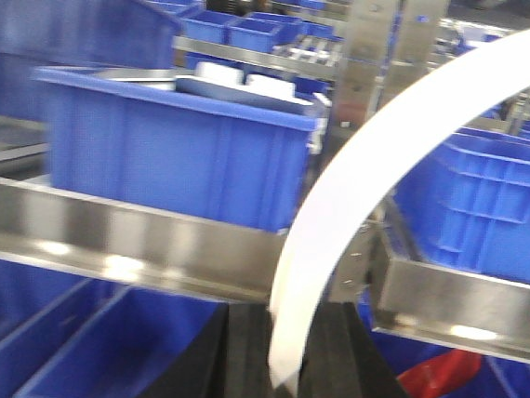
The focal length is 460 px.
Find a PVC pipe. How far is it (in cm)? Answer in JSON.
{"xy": [329, 205], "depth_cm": 9.8}
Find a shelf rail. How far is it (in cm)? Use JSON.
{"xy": [130, 242], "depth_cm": 59.5}
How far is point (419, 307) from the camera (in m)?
0.586
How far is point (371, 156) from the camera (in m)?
0.094
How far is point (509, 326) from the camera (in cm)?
58.2
